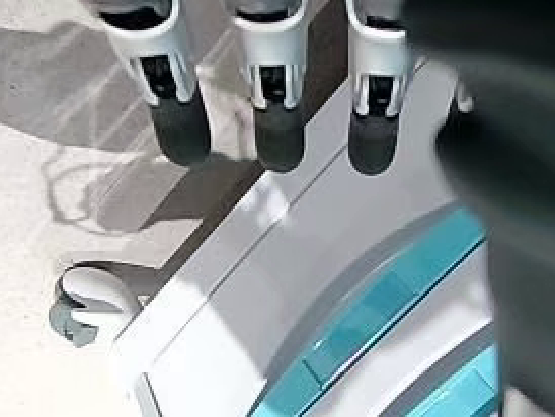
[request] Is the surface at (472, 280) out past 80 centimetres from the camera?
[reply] Nope
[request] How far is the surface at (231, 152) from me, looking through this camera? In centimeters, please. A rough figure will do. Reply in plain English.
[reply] The camera is separated from the surface at (231, 152) by 85 centimetres.
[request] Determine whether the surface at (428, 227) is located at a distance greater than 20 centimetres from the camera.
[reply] Yep
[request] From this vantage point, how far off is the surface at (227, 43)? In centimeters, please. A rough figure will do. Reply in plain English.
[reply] The distance between the lens and the surface at (227, 43) is 78 centimetres.
